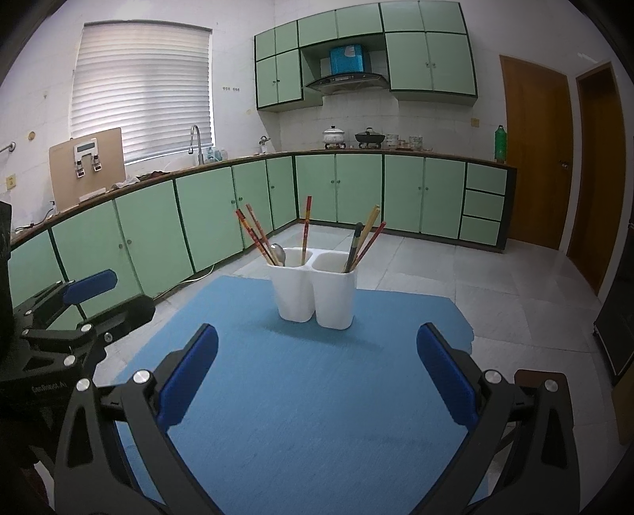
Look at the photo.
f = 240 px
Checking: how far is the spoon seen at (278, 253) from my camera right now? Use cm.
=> 44
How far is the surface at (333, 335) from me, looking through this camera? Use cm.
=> 41
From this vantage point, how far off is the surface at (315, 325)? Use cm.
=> 44
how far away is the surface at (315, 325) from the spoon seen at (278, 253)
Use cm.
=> 15
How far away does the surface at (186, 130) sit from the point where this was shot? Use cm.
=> 173
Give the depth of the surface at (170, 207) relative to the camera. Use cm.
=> 130
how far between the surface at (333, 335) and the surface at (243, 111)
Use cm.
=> 267
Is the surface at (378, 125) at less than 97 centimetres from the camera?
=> no
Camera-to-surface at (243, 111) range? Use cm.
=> 223
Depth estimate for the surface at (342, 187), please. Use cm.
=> 224
